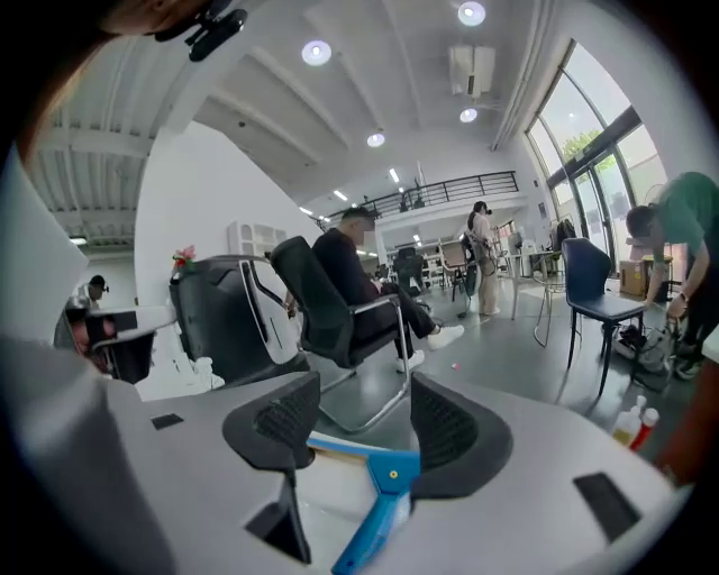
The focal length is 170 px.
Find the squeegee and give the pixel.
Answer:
[382,499]

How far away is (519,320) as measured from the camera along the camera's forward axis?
1.57 m

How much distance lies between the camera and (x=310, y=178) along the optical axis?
19.772 ft

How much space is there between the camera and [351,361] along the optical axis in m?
0.75

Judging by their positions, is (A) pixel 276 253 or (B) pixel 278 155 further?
(B) pixel 278 155

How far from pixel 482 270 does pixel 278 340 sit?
98.56 inches

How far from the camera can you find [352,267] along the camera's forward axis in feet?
2.42

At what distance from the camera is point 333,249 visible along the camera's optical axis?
0.74 metres

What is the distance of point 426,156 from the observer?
4857 mm

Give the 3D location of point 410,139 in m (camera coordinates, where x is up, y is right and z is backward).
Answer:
(5.125, 1.661, -4.611)

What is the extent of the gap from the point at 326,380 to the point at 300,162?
7345 mm

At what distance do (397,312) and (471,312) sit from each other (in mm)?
2077

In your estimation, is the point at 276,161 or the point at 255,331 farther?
the point at 276,161

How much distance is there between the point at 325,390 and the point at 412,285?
2292 mm

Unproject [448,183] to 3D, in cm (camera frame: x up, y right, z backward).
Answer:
(370.5, 304.1, -503.8)

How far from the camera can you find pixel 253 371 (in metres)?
0.96

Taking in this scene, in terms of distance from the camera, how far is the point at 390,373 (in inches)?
51.69

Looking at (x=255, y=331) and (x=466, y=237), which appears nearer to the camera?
(x=255, y=331)
